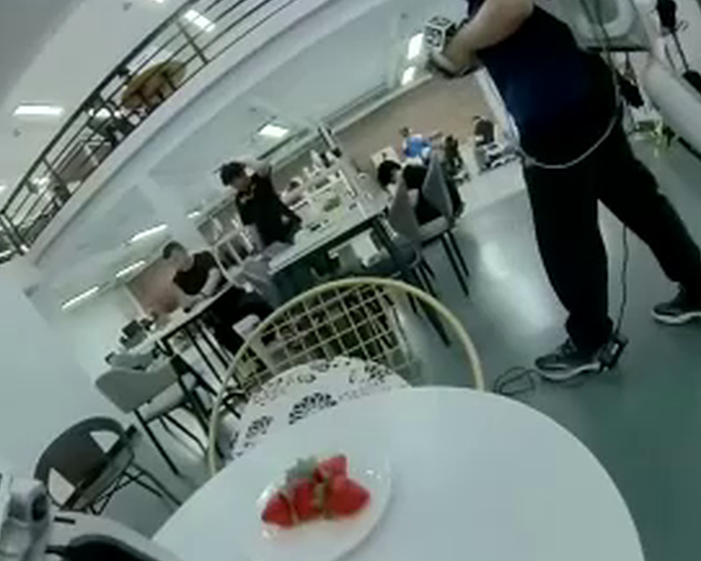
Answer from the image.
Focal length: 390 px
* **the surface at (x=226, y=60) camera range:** 400 centimeters
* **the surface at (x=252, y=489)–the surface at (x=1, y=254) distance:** 626 centimeters
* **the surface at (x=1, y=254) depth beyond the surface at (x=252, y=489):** 403 centimeters
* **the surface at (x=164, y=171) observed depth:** 461 centimeters
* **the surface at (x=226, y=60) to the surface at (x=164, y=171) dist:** 151 centimeters
